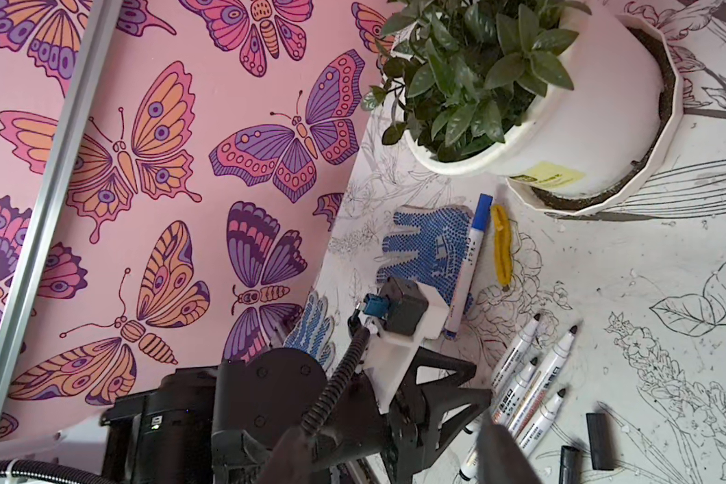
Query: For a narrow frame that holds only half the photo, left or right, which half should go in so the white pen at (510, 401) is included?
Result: right
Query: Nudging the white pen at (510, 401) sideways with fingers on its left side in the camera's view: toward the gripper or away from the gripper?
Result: away from the gripper
